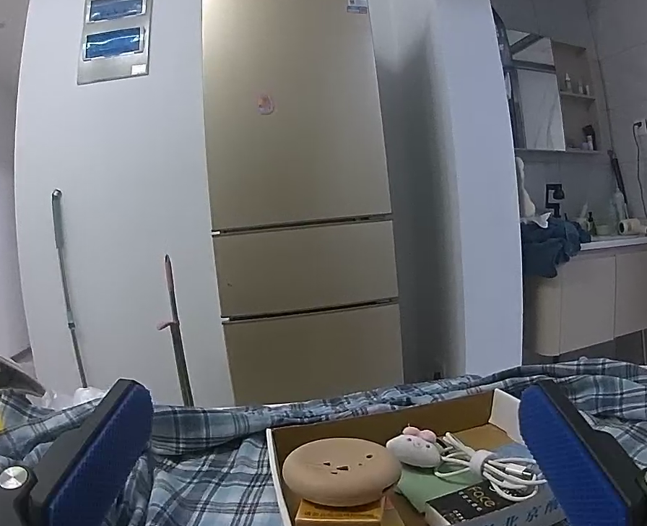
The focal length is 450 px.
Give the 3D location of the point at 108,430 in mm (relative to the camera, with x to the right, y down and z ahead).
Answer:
(-49, 38, 88)

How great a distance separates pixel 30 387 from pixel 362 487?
0.49 meters

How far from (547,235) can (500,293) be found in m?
0.28

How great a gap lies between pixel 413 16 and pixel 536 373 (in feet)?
5.06

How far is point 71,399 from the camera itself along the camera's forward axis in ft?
1.47

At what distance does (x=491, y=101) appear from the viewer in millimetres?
1397

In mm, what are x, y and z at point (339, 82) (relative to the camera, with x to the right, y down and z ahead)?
(44, -536, 1248)

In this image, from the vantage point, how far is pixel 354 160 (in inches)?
50.08

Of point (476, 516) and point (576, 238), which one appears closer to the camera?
point (476, 516)

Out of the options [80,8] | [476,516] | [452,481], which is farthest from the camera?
[80,8]

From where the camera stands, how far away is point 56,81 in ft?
5.12

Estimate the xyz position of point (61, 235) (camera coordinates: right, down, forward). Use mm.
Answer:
(-1087, -107, 1612)

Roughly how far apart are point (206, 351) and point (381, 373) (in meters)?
0.76

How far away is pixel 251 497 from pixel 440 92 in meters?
1.43

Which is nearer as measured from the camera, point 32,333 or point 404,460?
point 404,460

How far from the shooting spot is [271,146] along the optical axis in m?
1.23

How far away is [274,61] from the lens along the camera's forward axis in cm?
121.2

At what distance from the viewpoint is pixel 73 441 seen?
8.1 cm

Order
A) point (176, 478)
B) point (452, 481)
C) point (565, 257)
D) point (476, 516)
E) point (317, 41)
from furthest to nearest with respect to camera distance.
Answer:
point (565, 257) > point (317, 41) > point (176, 478) > point (452, 481) > point (476, 516)

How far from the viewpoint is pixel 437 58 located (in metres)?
1.41

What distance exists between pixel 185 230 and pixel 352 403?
1334 mm

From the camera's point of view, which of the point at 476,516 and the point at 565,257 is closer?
the point at 476,516

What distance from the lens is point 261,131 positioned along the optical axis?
4.016ft
